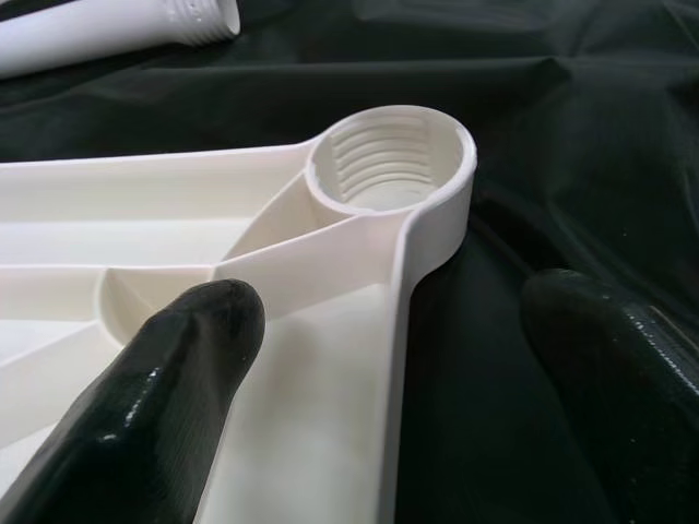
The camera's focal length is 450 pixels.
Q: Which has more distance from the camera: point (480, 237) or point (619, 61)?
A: Ranking point (619, 61) and point (480, 237) by depth, the farther comes out as point (619, 61).
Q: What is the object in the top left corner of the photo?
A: A white tube with a ridged end
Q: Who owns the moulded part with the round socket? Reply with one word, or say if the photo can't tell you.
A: Unknown
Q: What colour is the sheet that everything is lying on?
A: The sheet is black, with perhaps a slight dark green tint.
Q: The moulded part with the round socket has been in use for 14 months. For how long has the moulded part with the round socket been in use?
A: 14 months
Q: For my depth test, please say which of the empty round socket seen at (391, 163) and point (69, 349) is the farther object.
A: Of the two, the empty round socket seen at (391, 163) and point (69, 349), the farther is the empty round socket seen at (391, 163).
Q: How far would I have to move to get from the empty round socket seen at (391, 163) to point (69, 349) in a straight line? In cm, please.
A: Measured point to point, the empty round socket seen at (391, 163) and point (69, 349) are 11.1 cm apart.
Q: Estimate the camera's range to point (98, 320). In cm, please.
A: Seen from the camera, point (98, 320) lies at a depth of 11.5 cm.
